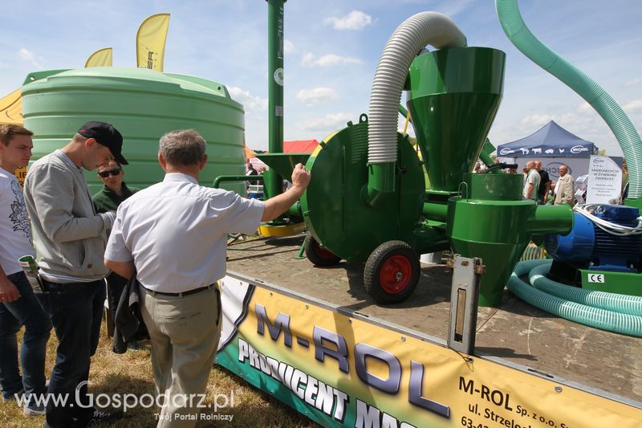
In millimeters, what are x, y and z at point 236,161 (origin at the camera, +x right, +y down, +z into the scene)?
(-1215, -760, 5262)

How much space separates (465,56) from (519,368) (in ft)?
7.57

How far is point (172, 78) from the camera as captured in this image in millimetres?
4738

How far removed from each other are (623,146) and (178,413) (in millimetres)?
5687

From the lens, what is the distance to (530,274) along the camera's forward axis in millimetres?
3088

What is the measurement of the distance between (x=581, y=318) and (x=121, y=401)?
321 centimetres

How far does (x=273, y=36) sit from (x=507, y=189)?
362 cm

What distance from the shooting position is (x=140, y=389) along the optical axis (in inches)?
115

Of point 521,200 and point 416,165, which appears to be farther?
point 416,165

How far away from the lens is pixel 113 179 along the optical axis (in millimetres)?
3074

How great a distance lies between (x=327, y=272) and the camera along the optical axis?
326 cm

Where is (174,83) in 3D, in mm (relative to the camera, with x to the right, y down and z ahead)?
(-1733, -1548, 4340)

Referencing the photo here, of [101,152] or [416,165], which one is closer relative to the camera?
[101,152]

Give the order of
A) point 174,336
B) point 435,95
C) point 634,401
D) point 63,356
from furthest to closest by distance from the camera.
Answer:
point 435,95, point 63,356, point 174,336, point 634,401

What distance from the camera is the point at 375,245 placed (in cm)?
304

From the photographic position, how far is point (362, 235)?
2.96 metres

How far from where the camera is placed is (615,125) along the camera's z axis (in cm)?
474

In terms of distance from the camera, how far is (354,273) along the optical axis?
10.7 ft

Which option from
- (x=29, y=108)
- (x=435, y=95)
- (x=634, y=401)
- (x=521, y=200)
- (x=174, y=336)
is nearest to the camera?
(x=634, y=401)

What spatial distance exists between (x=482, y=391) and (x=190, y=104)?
4.15 m

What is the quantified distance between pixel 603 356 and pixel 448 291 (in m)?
1.09

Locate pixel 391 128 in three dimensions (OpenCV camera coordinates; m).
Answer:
(0.50, -0.60, 2.60)

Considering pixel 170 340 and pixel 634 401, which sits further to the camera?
pixel 170 340
